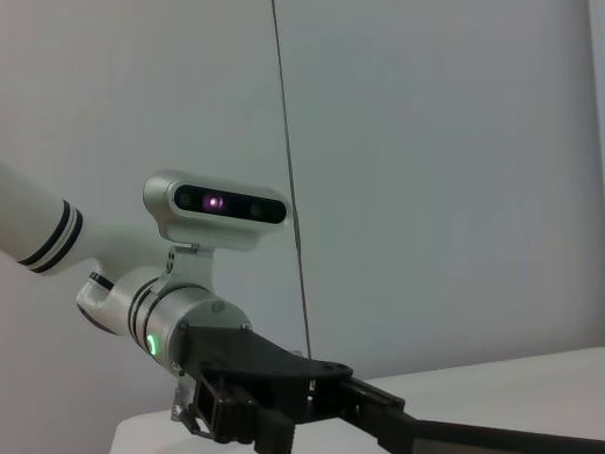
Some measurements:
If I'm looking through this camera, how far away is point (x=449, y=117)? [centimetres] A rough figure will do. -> around 82cm
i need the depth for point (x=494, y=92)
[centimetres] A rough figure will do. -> around 82cm
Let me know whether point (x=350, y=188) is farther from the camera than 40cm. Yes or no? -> yes
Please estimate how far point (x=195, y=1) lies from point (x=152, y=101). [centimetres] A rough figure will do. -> around 12cm
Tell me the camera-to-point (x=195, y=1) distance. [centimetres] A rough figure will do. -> around 77cm
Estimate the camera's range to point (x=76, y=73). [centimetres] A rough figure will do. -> around 76cm
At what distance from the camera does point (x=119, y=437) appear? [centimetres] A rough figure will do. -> around 69cm
